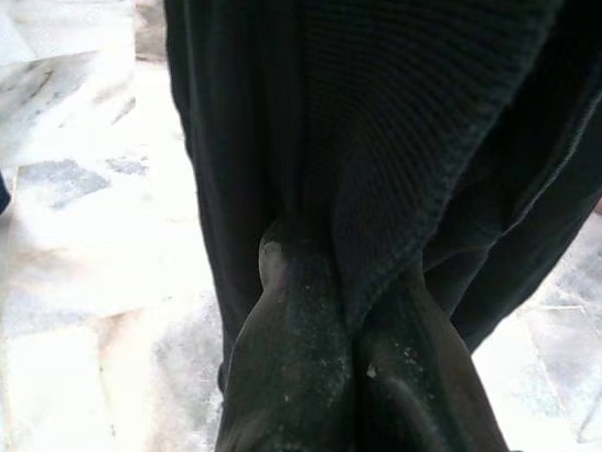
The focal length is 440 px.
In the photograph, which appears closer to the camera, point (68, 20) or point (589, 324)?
point (589, 324)

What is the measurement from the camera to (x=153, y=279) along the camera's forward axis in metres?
0.75

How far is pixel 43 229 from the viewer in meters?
0.79

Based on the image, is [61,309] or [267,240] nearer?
[267,240]

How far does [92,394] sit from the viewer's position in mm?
664

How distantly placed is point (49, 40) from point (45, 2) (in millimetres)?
135

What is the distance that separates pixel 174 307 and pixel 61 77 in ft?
1.96

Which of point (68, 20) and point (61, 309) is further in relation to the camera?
point (68, 20)

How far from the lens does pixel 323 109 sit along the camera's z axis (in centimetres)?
8.2

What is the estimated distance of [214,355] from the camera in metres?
0.69

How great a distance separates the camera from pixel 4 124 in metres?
0.89

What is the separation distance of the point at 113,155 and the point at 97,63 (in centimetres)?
26.1

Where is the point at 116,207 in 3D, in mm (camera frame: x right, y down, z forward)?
(-344, -33, 813)

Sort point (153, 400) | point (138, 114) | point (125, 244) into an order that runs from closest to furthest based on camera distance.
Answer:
1. point (153, 400)
2. point (125, 244)
3. point (138, 114)

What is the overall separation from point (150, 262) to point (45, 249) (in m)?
0.19

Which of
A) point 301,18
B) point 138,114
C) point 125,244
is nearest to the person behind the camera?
point 301,18

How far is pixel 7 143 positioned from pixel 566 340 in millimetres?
1090

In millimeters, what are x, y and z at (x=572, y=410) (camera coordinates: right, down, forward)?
(404, 275, 659)

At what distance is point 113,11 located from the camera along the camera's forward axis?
3.429 feet

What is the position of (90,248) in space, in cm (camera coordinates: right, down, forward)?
(-37.3, 4.0, 77.6)

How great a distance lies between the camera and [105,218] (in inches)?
31.58

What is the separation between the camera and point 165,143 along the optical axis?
87.7 cm

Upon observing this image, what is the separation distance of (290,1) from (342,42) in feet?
0.04
